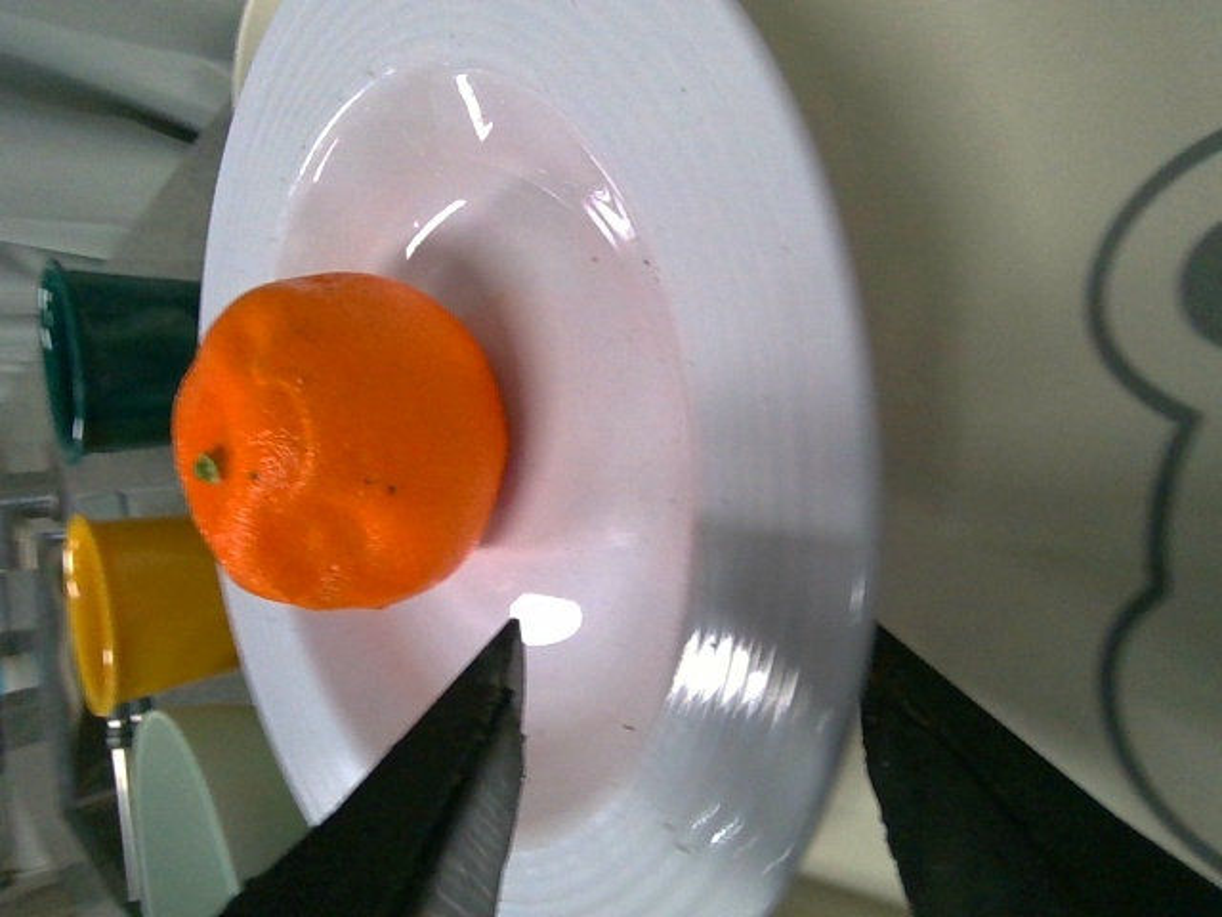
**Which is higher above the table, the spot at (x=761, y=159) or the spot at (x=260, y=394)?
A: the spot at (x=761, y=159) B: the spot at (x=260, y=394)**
B

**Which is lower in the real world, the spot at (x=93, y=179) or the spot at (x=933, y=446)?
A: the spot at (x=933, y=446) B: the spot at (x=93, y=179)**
A

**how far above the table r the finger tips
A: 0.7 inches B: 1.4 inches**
B

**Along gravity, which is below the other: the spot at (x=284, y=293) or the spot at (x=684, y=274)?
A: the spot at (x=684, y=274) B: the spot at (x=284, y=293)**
A

